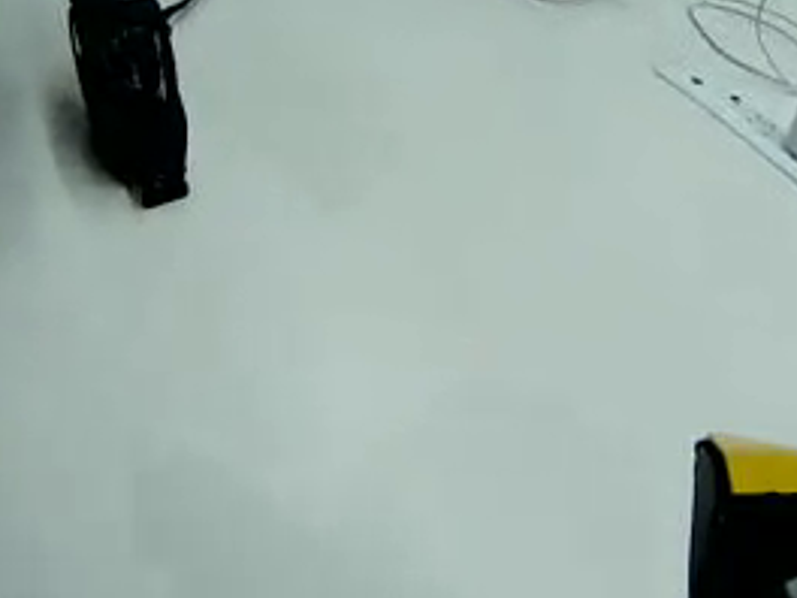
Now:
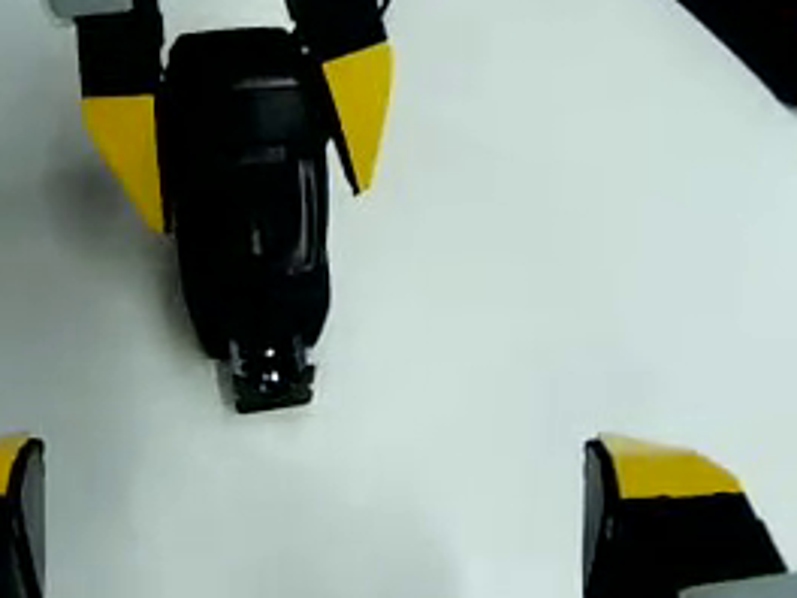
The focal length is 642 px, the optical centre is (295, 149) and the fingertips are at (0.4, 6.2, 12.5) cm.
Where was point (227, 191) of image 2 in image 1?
[116, 54]
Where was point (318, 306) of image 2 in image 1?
[180, 130]
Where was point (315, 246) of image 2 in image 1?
[171, 86]
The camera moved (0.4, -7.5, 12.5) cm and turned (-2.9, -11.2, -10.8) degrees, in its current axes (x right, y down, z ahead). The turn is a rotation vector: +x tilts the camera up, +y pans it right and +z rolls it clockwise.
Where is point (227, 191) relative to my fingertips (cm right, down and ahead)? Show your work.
In image 1: (116, 54)
Lens distortion: small
Without the rotation = (116, 54) rotated by (2.9, 11.2, 10.8) degrees = (267, 4)
Disparity in y = 4 - 191 = -187 px
Pixels from centre = 4 - 149 = -145 px
Depth = (focal length · move down - pixels from centre · move ahead) / disparity = (642 · (-7.5) - (-145) · 12.5) / (-187) = (-4815 - (-1812.5)) / (-187) = -3002.5 / (-187) = 16.1 cm
Right of the camera = (x - centre x) · depth / focal length = (227 - 295) · 16.1 / 642 = -1.7 cm
Down from the camera = (y - centre y) · depth / focal length = (191 - 149) · 16.1 / 642 = 1.1 cm
Offset = (right, down, depth) - fingertips = (-1.7, 1.1, 16.1) - (0.4, 6.2, 12.5) = (-2.1, -5.1, 3.6) cm
Is that point where the fingertips would close? no
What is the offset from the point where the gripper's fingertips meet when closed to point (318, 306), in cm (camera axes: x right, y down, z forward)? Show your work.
In image 1: (180, 130)
Lens distortion: small
Without the rotation = (180, 130) rotated by (2.9, 11.2, 10.8) degrees = (314, 89)
Disparity in y = 89 - 306 = -217 px
Pixels from centre = 89 - 149 = -60 px
Depth = (focal length · move down - pixels from centre · move ahead) / disparity = (642 · (-7.5) - (-60) · 12.5) / (-217) = (-4815 - (-750)) / (-217) = -4065 / (-217) = 18.7 cm
Right of the camera = (x - centre x) · depth / focal length = (318 - 295) · 18.7 / 642 = 0.7 cm
Down from the camera = (y - centre y) · depth / focal length = (306 - 149) · 18.7 / 642 = 4.6 cm
Offset = (right, down, depth) - fingertips = (0.7, 4.6, 18.7) - (0.4, 6.2, 12.5) = (0.3, -1.6, 6.2) cm
Is that point where the fingertips would close? no
